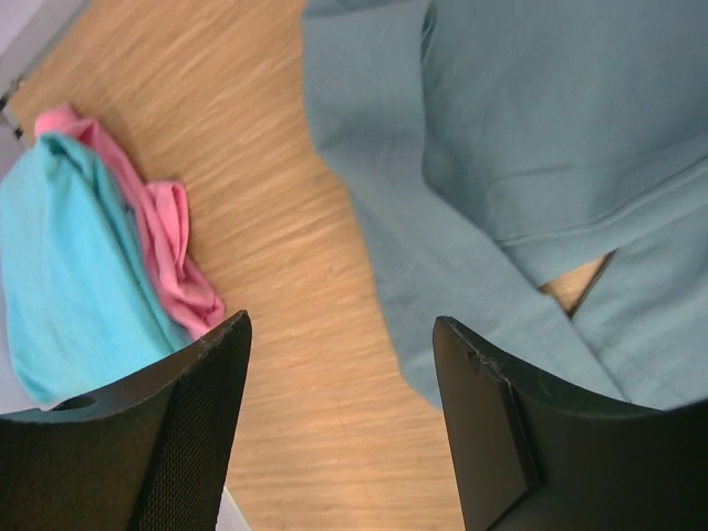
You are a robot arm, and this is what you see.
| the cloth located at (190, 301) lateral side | Left. |
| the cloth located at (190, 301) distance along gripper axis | 11.7 centimetres. |
